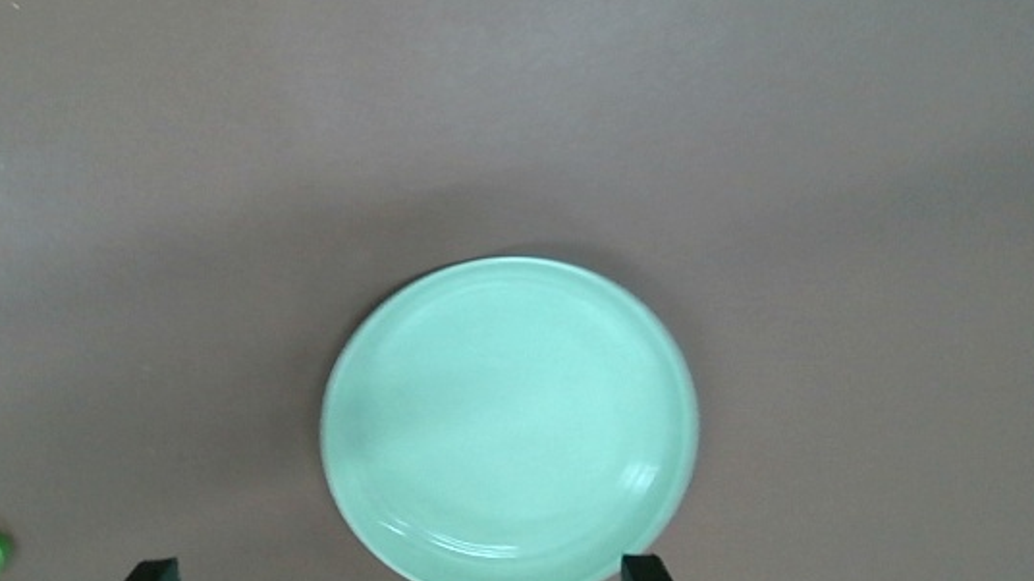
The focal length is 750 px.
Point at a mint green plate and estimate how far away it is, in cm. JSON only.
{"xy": [512, 412], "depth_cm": 41.8}
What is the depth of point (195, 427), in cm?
42.0
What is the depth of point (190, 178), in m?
0.39
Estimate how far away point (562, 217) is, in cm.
39.7
